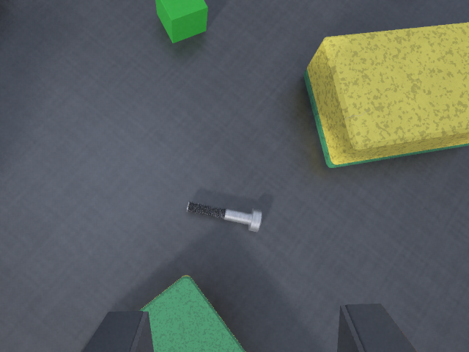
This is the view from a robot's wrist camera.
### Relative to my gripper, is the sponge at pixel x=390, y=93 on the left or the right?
right

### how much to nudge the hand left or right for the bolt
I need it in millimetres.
5 millimetres to the left

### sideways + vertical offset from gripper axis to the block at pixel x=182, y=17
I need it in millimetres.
30 millimetres to the left / 83 millimetres up

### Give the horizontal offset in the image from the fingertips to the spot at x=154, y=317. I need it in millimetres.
36 millimetres to the left

